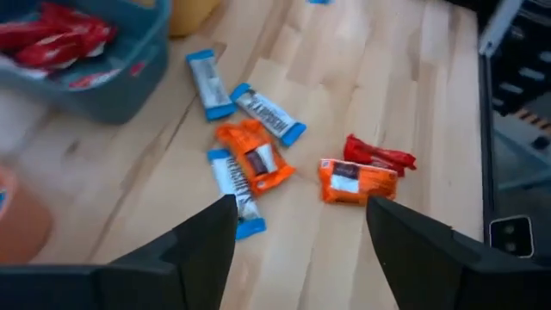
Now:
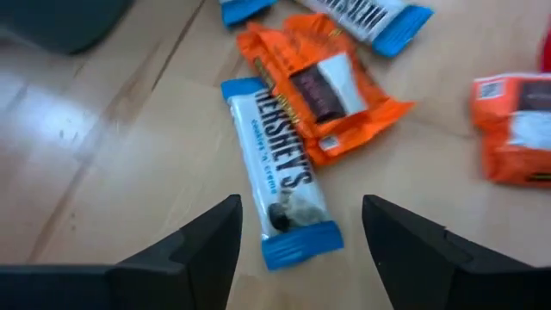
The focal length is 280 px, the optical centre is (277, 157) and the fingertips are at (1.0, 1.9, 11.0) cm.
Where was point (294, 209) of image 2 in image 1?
[245, 213]
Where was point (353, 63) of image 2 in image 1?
[272, 148]
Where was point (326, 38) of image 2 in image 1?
[260, 135]
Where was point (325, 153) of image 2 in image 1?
[259, 189]
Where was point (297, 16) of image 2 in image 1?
[246, 121]
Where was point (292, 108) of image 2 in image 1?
[245, 168]
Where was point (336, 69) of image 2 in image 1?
[265, 151]
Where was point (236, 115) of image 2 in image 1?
[216, 169]
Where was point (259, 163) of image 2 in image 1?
[229, 192]
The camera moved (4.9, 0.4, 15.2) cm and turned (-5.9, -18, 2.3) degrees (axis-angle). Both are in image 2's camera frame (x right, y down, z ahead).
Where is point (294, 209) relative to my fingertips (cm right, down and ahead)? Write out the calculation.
Same point in image 1: (245, 213)
Lens distortion: small
Corrected for the turn = (245, 213) rotated by (5.9, 18, -2.3) degrees = (335, 183)
Parallax in x = 335 - 294 = 41 px
Pixels from centre = 335 - 277 = 58 px
Depth = (focal length * move right - pixels from centre * move ahead) / parallax = (280 * 4.9 - 58 * 15.2) / 41 = (1372 - 881.6) / 41 = 490.4 / 41 = 12.0 cm
Right of the camera = (x - centre x) * depth / focal length = (294 - 277) * 12.0 / 280 = 0.7 cm
Down from the camera = (y - centre y) * depth / focal length = (209 - 157) * 12.0 / 280 = 2.2 cm
Offset = (right, down, depth) - fingertips = (0.7, 2.2, 12.0) - (1.0, 1.9, 11.0) = (-0.3, 0.3, 1.0) cm
Is that point where the fingertips would close? maybe
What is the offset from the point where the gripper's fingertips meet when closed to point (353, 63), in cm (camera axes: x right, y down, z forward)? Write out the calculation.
Same point in image 1: (272, 148)
Lens distortion: small
Corrected for the turn = (272, 148) rotated by (5.9, 18, -2.3) degrees = (362, 116)
Parallax in y = 116 - 63 = 53 px
Pixels from centre = 116 - 157 = -41 px
Depth = (focal length * move down - pixels from centre * move ahead) / parallax = (280 * 0.4 - (-41) * 15.2) / 53 = (112 - (-623.2)) / 53 = 735.2 / 53 = 13.9 cm
Right of the camera = (x - centre x) * depth / focal length = (353 - 277) * 13.9 / 280 = 3.8 cm
Down from the camera = (y - centre y) * depth / focal length = (63 - 157) * 13.9 / 280 = -4.7 cm
Offset = (right, down, depth) - fingertips = (3.8, -4.7, 13.9) - (1.0, 1.9, 11.0) = (2.8, -6.6, 2.9) cm
Is that point where the fingertips would close? no
